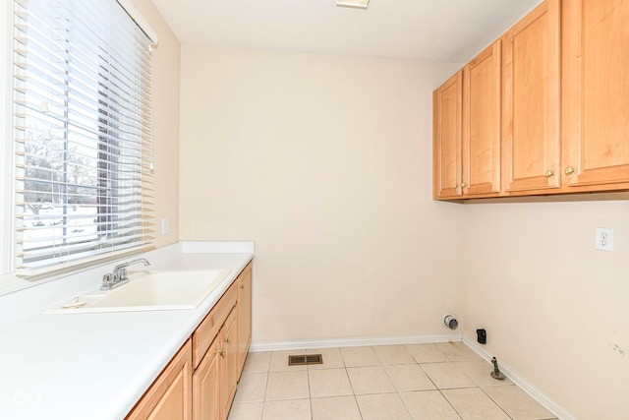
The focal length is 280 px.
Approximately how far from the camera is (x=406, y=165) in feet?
8.60

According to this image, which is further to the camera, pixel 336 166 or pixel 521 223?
pixel 336 166

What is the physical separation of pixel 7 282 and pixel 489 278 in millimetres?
2902

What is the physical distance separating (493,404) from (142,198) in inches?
105

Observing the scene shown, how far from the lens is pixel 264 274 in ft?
8.23

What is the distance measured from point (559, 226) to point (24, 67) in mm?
2743

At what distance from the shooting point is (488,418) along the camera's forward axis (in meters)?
1.71

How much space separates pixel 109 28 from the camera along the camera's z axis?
1500 millimetres

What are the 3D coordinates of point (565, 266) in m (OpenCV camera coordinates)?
(1.52, 0.34, 1.70)

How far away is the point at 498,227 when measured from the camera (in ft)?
7.39

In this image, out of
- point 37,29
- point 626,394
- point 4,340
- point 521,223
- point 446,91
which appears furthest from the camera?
point 446,91

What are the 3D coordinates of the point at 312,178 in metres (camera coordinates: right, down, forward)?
(-0.02, -0.28, 2.53)

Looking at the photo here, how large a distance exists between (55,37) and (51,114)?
33cm

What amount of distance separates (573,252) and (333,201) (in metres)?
1.66

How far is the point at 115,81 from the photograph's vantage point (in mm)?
1549

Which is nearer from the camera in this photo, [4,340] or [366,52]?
[4,340]

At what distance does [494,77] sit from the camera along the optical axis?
5.90 feet

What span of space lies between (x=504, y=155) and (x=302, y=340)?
2145mm

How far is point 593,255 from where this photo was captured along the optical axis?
154 centimetres

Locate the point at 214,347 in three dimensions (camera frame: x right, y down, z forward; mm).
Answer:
(-474, 654, 1331)

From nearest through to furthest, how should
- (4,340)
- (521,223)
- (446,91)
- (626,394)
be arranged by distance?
(4,340) → (626,394) → (521,223) → (446,91)

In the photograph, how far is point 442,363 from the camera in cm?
230

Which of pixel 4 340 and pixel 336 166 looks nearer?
pixel 4 340
